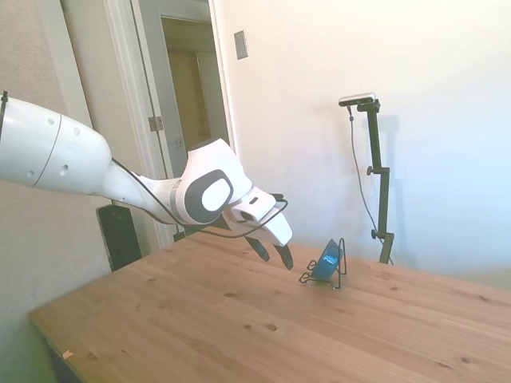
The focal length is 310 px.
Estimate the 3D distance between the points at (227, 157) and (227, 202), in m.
0.09
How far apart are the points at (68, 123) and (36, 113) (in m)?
0.04
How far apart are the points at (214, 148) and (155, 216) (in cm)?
19.1
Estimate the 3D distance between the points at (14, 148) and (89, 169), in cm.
8.6
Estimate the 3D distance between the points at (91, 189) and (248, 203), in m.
0.29
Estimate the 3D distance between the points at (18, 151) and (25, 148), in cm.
0.8
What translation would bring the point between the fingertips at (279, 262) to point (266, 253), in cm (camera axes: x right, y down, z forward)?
-3.1, -1.6, 2.6
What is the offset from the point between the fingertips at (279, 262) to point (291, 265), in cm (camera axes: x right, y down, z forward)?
2.5, -0.2, -4.2
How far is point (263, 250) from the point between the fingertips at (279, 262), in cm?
4.9
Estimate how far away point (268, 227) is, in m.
0.63
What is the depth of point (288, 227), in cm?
65.3
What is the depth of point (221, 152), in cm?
61.5
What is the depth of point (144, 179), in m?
0.62
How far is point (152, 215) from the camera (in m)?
0.65
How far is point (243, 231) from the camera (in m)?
0.75
